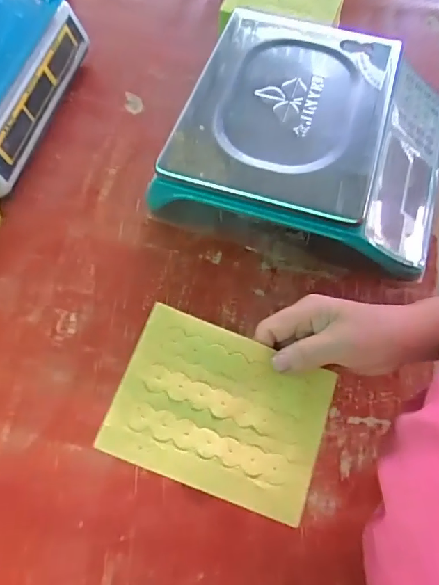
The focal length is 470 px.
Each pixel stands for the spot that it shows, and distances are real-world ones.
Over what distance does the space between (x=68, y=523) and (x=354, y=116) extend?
1.697 feet

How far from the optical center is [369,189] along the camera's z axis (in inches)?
19.45

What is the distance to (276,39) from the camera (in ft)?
1.98

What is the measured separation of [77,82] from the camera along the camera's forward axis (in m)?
0.70

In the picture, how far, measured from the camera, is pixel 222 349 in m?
0.38

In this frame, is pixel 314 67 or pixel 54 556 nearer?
pixel 54 556

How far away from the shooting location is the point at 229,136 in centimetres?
51.6

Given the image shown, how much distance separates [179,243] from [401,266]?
0.839 ft

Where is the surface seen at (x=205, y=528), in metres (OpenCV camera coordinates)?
(-0.013, 0.218, 0.438)

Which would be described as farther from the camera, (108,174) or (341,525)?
(108,174)

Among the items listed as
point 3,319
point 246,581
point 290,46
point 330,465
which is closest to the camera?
point 246,581

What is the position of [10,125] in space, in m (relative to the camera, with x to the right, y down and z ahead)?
(-0.255, -0.204, 0.572)

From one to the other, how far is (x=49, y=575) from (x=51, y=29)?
0.65 m

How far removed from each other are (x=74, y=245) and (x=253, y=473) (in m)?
0.36

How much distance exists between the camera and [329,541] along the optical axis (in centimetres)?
43.3

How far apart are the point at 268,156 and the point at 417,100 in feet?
0.85

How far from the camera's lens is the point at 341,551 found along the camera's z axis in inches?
16.94

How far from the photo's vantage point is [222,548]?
0.43 m

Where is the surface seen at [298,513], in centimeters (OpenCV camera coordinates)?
(5.8, 16.1, 34.3)

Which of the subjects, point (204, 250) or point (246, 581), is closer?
point (246, 581)

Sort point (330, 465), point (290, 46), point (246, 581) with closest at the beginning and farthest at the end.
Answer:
1. point (246, 581)
2. point (330, 465)
3. point (290, 46)

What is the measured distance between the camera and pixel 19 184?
1.987 feet

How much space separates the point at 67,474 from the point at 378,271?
39.8 centimetres
